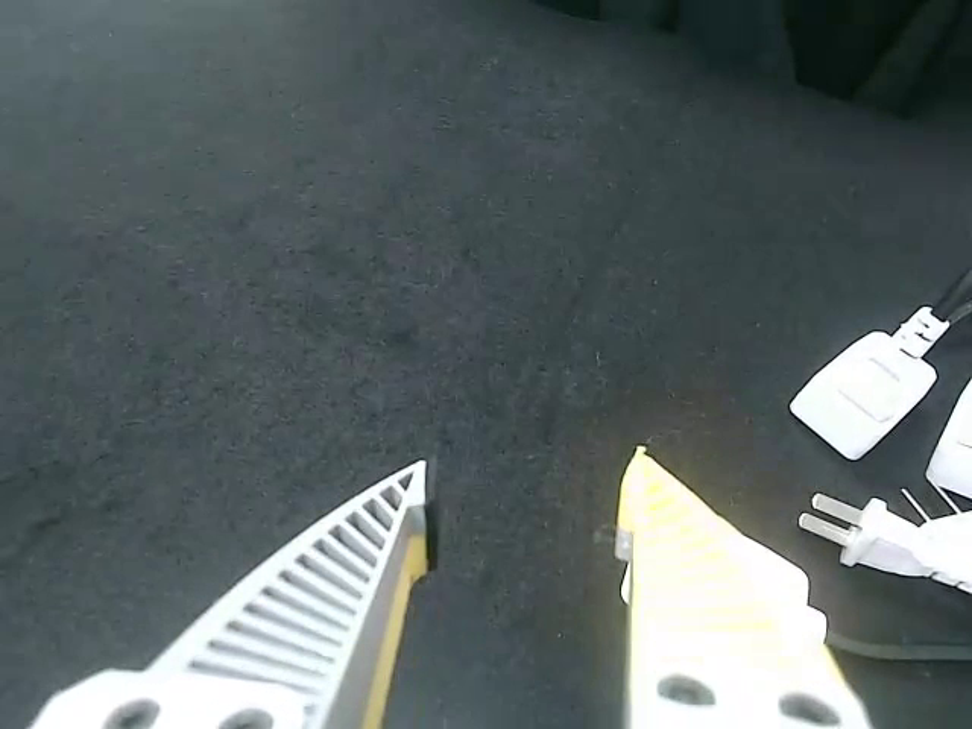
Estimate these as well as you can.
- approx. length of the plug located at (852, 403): 5.5 centimetres.
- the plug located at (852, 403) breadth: 2.9 centimetres.
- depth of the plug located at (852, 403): 23.9 centimetres.
